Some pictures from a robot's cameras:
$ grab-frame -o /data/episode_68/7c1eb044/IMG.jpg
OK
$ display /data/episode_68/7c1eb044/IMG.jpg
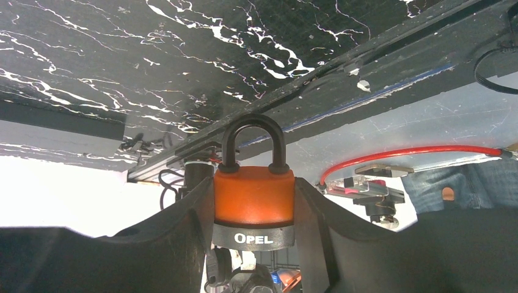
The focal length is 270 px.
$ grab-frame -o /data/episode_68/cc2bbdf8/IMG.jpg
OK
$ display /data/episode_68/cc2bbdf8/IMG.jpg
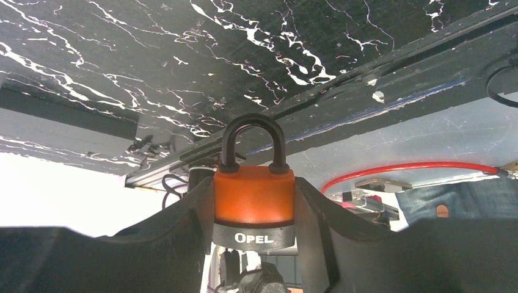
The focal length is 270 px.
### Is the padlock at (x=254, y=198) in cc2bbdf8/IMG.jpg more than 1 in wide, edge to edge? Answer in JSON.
{"value": true}

